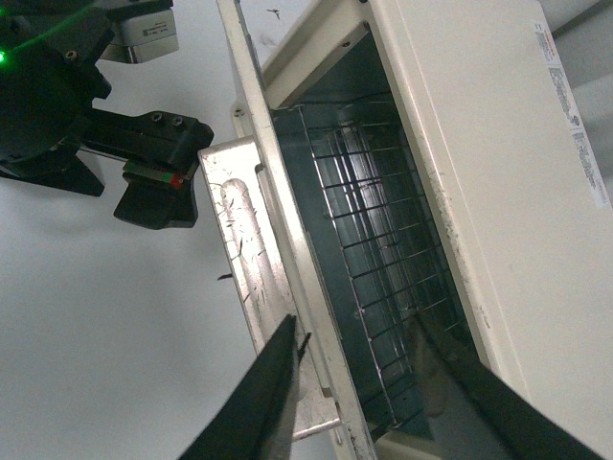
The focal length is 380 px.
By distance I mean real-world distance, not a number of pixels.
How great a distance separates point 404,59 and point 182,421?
0.952ft

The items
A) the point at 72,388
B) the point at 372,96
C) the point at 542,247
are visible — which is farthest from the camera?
the point at 372,96

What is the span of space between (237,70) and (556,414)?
0.222 meters

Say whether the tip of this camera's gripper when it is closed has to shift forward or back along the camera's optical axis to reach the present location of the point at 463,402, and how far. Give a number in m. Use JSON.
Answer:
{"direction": "back", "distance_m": 0.030}

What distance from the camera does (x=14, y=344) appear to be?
0.824 feet

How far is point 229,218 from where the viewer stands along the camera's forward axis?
0.540 ft

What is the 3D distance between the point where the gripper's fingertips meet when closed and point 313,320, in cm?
5.8

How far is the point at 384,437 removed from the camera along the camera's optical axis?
269 mm

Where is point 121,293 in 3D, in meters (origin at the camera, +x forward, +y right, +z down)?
(0.288, -0.141, 0.045)

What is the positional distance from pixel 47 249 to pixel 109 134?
124 mm

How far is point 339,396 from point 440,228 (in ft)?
0.294

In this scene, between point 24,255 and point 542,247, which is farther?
point 24,255

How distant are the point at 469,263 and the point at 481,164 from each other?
0.187ft

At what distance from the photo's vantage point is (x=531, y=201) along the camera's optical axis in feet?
0.723

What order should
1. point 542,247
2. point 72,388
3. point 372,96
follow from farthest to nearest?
point 372,96
point 72,388
point 542,247

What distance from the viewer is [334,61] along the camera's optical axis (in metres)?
0.225

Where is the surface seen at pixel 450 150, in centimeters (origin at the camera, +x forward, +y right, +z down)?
(18.8, 7.1, -4.1)

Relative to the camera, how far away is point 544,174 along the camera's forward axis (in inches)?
9.33

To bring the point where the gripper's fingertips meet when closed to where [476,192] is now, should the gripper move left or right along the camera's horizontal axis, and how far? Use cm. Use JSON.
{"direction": "right", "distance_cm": 7.8}

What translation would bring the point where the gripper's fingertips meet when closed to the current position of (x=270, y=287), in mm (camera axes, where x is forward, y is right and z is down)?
(59, -23, 0)

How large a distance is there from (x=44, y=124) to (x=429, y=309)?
32.9 centimetres

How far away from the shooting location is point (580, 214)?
25.4cm

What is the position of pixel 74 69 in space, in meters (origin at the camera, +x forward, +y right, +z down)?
(0.176, -0.108, -0.077)

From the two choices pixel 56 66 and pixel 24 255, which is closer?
pixel 56 66

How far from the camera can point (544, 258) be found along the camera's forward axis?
0.215m

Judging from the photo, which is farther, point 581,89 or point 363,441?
point 581,89

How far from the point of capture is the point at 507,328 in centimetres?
18.2
